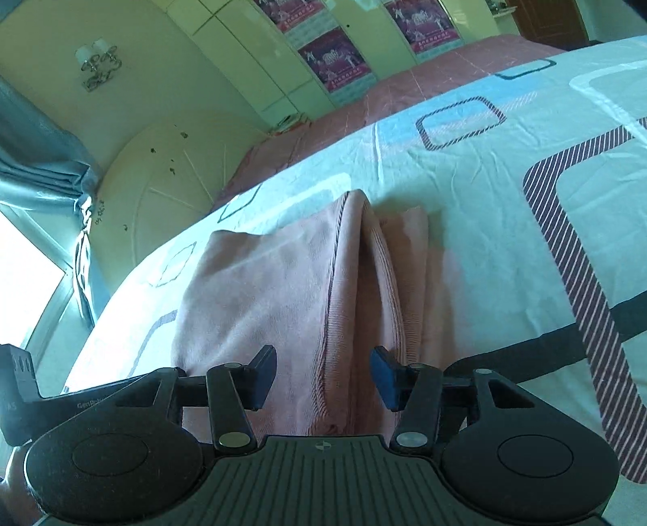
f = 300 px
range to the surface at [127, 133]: 1.20 metres
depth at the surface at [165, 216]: 1.30 metres
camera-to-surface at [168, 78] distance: 1.48 metres
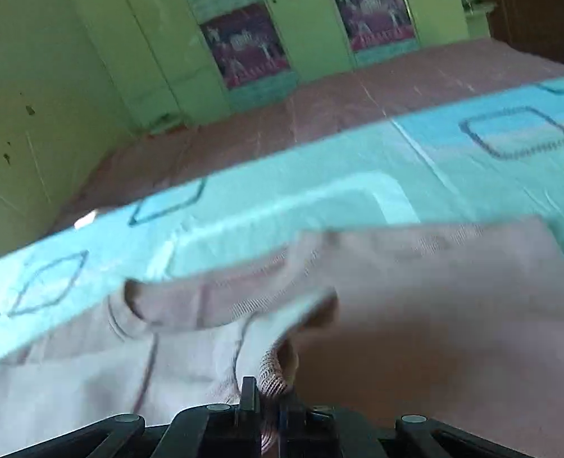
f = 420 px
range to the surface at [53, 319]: 0.39 metres
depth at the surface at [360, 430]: 0.08 metres
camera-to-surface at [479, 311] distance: 0.22 metres
